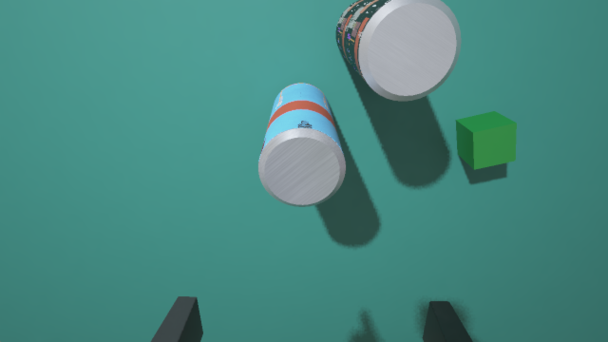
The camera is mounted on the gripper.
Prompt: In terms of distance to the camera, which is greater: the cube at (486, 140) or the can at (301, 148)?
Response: It's the cube.

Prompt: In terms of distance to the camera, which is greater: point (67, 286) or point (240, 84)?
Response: It's point (67, 286).

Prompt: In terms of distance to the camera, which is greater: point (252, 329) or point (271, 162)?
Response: It's point (252, 329).

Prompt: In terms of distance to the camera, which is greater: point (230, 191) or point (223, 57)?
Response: It's point (230, 191).

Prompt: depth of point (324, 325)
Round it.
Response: Roughly 0.45 meters from the viewpoint.

